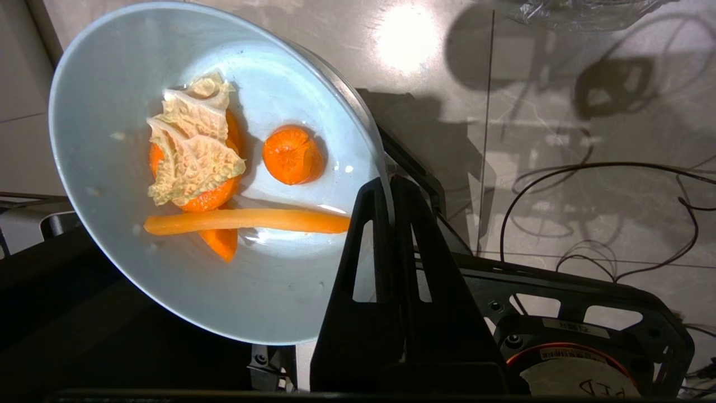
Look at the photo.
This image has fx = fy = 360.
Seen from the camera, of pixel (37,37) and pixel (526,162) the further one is pixel (37,37).
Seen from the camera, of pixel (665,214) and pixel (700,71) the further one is pixel (665,214).
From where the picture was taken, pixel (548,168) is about 70.0 cm away.
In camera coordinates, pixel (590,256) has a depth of 75.4 cm.
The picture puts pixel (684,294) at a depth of 74.4 cm.
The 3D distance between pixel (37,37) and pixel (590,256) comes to 138.8 cm.
